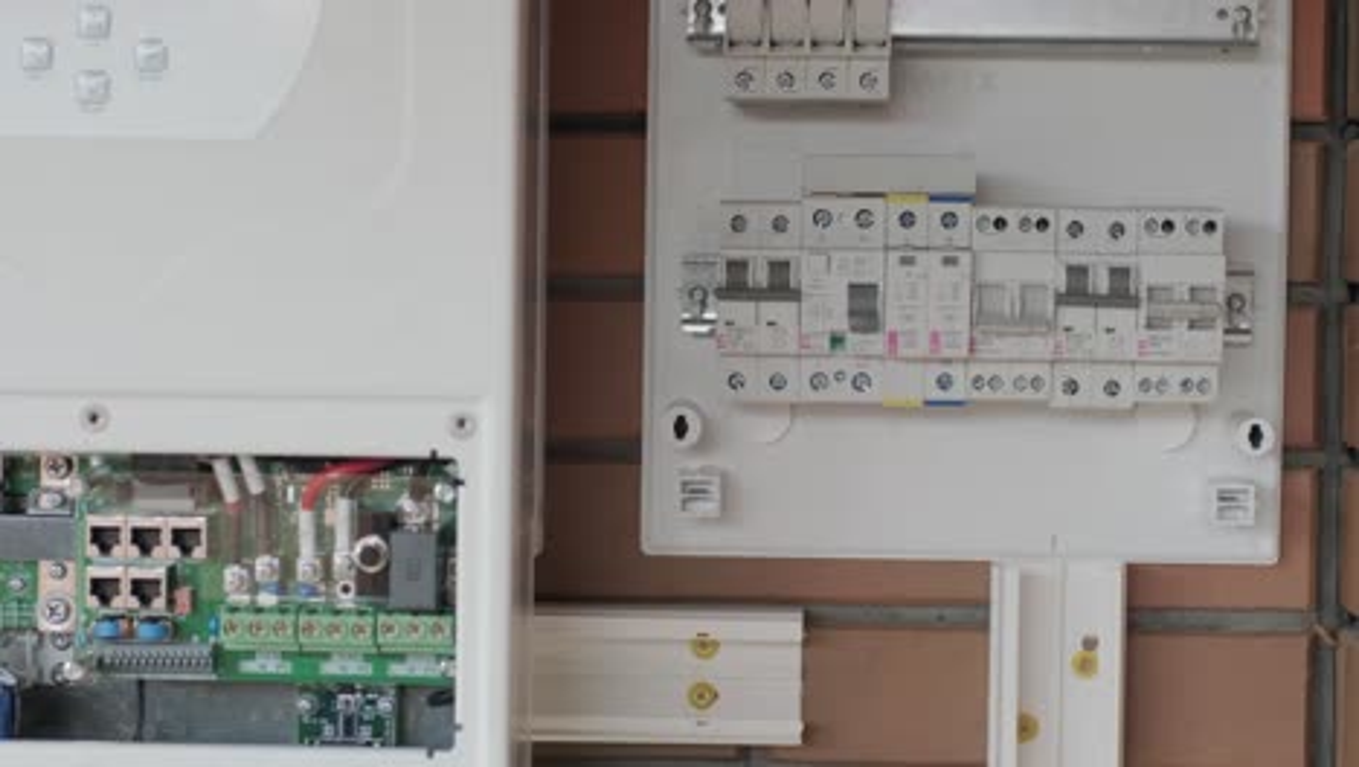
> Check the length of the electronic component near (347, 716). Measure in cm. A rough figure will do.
4
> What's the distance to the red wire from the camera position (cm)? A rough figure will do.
90
